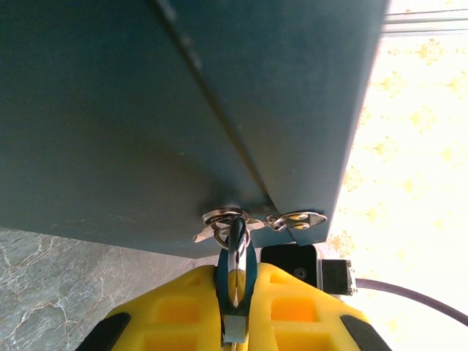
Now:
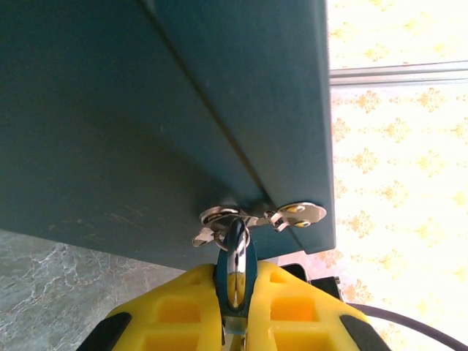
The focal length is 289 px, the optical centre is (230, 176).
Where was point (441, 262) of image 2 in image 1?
[422, 214]
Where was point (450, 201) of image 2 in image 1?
[437, 156]
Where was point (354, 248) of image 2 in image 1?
[342, 202]
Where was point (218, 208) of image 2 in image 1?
moved
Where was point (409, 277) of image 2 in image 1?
[392, 228]
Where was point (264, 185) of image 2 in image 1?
moved
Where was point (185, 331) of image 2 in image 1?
on the gripper
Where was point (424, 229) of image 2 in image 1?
[410, 184]
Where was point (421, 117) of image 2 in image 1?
[418, 71]
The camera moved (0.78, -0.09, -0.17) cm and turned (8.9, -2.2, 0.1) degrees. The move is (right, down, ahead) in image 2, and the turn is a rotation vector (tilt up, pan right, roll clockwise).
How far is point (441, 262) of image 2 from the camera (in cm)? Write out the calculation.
Same point in image 1: (422, 214)
Lens distortion: small
Without the rotation = (422, 214) rotated by (-8.9, 2.2, -0.1) degrees = (445, 262)
Shift in x = 445 - 441 = 4 px, too small to triangulate
Estimated depth: about 54.6 cm
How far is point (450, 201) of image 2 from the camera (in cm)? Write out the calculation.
Same point in image 1: (437, 156)
Lens distortion: small
Without the rotation = (437, 156) rotated by (-8.9, 2.2, -0.1) degrees = (455, 201)
Shift in x = 455 - 450 = 5 px, too small to triangulate
Estimated depth: about 56.4 cm
